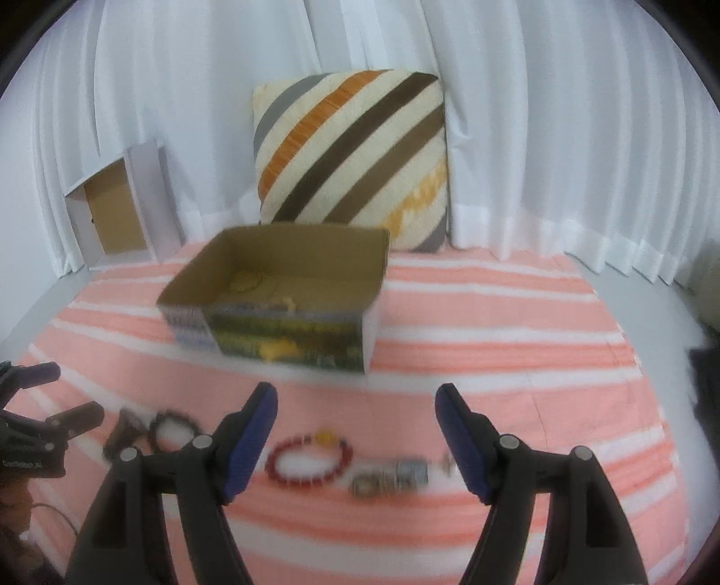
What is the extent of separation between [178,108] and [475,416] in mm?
733

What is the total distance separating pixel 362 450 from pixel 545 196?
557 mm

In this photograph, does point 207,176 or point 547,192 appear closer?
point 547,192

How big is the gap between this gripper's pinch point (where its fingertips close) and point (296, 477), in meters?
0.14

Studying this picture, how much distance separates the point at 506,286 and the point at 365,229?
10.12 inches

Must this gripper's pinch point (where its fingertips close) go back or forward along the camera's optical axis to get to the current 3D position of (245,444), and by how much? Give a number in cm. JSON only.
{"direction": "back", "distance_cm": 5.4}

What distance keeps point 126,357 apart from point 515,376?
0.54m

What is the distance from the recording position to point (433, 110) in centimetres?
39.5

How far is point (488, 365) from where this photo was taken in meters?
0.29

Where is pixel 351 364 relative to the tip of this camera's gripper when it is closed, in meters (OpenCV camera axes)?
(-0.005, 0.020, 0.155)

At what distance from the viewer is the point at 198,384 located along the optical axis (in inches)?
11.19

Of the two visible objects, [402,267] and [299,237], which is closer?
[299,237]

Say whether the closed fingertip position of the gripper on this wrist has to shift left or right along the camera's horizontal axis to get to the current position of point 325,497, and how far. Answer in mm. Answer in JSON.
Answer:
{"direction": "left", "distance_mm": 26}

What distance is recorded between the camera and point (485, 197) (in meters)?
0.47

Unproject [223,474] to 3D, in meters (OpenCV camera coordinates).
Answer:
(-0.037, 0.046, 0.061)

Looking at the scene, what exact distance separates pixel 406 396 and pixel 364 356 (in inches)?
2.34

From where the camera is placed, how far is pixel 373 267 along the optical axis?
0.42m

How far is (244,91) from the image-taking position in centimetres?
40.9

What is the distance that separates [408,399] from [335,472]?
10.6 cm

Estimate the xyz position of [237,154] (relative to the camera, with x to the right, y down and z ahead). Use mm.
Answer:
(-248, -331, 480)

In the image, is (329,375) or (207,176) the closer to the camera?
(329,375)

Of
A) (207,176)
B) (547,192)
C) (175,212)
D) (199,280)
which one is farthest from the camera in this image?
(175,212)

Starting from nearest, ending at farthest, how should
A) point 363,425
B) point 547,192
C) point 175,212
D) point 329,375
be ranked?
point 363,425 → point 329,375 → point 547,192 → point 175,212

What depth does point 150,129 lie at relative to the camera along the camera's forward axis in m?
0.44

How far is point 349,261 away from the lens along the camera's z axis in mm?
422

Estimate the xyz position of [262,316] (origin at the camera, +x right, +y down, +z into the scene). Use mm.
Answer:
(-90, 6, 259)

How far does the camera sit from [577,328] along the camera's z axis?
0.33 meters
